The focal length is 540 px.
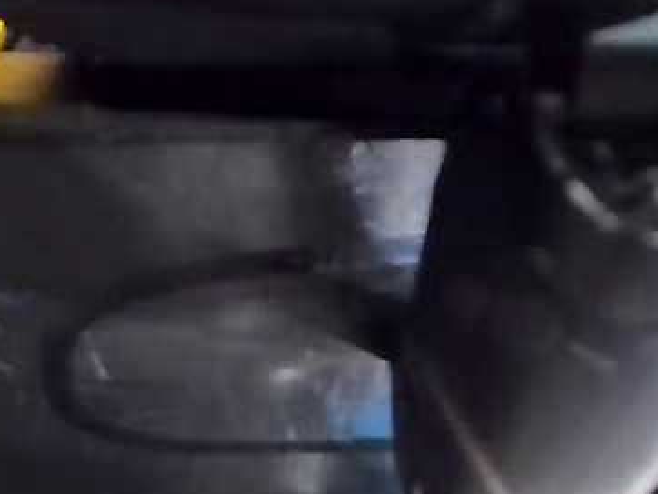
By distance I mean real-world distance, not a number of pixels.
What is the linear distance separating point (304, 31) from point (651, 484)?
2.72 inches

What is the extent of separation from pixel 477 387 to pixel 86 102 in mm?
62

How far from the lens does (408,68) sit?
6.1 centimetres

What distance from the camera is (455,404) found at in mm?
73

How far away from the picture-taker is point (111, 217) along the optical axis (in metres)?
0.073

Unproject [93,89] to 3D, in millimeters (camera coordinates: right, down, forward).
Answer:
(-31, -21, 70)

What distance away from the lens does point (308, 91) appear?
0.219ft

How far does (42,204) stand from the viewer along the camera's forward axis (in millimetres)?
71

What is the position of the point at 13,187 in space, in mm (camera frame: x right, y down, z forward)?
(-42, -8, 70)

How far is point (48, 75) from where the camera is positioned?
0.073 meters

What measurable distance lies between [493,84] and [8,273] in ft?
0.224

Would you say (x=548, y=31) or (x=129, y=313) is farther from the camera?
(x=129, y=313)

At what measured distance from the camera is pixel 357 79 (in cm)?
6.4

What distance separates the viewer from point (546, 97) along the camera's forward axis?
2.16 inches

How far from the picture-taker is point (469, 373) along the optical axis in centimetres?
6.8

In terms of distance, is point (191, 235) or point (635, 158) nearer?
point (635, 158)

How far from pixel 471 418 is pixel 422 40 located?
4.7 cm

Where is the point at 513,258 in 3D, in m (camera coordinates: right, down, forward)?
(0.019, 0.001, 0.059)

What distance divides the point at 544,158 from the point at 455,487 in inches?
1.99
